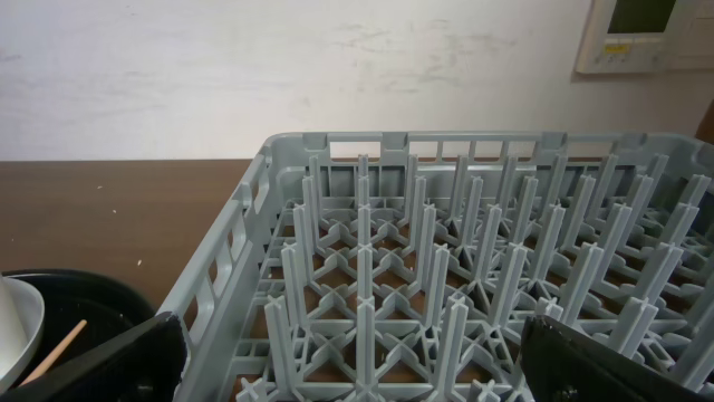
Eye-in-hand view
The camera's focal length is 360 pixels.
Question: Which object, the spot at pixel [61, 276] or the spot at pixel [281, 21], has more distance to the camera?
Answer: The spot at pixel [281, 21]

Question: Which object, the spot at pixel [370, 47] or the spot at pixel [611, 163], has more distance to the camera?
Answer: The spot at pixel [370, 47]

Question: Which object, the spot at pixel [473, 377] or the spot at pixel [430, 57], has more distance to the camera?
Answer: The spot at pixel [430, 57]

